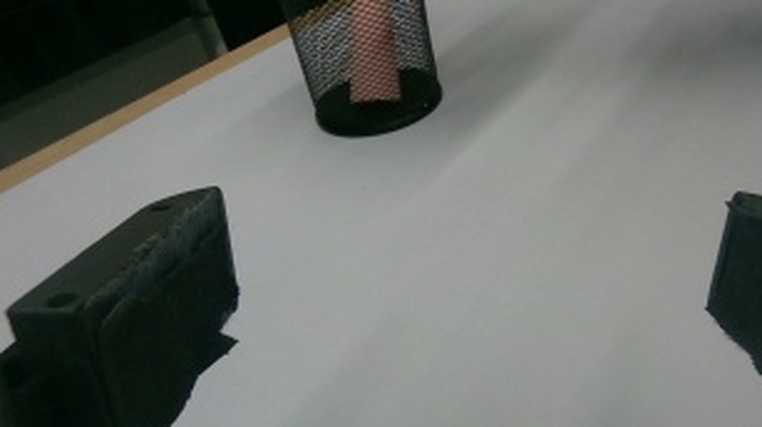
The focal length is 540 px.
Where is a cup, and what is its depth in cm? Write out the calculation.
Location: (321, 65)
Opposite edges: (295, 43), (424, 21)
Size in pixels = √((424 − 295)² + (43 − 21)²) = 131 px
True size ≈ 7.4 cm
Distance from the camera = focal length × true size ÷ size in pixels = 540 × 7.4 ÷ 131 = 30.5 cm
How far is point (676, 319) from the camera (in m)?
0.186
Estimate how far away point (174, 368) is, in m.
0.081
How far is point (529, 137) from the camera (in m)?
0.295
